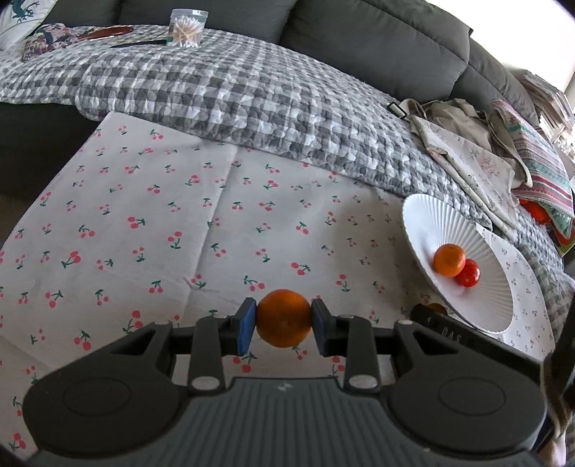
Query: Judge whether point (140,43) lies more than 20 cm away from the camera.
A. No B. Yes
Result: B
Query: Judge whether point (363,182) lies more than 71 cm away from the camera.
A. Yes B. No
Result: B
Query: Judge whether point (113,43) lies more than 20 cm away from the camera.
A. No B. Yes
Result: B
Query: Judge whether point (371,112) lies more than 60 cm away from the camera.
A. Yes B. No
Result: B
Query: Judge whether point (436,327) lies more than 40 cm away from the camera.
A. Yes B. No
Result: B
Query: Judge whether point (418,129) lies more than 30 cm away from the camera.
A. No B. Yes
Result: B
